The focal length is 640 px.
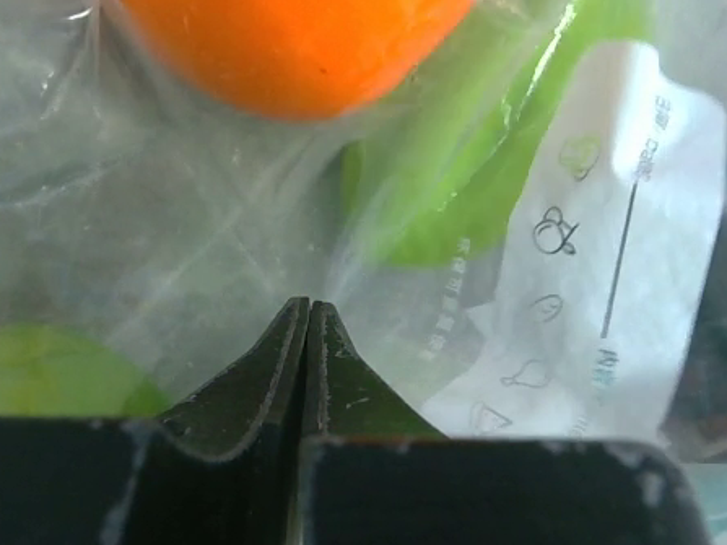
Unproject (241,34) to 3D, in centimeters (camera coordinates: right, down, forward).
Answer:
(-2.3, -4.6, 11.9)

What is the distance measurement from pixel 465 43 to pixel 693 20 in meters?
0.150

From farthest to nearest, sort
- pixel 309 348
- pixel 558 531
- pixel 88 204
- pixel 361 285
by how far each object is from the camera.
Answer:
pixel 361 285
pixel 88 204
pixel 309 348
pixel 558 531

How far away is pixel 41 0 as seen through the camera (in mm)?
124

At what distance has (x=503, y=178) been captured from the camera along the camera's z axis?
16.7 centimetres

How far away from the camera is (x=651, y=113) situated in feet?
0.485

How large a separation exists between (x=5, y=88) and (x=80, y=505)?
12.3 centimetres

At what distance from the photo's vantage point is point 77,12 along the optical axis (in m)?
0.129

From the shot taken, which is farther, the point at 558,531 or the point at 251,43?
the point at 251,43

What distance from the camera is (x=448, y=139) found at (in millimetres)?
174

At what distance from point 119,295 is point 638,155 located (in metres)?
0.127

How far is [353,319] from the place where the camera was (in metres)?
0.199

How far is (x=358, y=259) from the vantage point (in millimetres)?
187

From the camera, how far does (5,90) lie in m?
0.126

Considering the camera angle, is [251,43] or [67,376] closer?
[251,43]

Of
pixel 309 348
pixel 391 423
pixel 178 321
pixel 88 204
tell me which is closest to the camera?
pixel 391 423

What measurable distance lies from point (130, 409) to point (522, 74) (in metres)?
0.136

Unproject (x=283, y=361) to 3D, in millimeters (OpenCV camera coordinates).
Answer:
(-13, 14, 103)

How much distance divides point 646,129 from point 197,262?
4.49 inches

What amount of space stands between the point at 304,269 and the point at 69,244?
0.219 feet

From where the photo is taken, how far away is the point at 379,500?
32mm

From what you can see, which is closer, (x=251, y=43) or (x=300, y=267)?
(x=251, y=43)

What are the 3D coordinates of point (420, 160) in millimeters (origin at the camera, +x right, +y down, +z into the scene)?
(16, -31, 176)
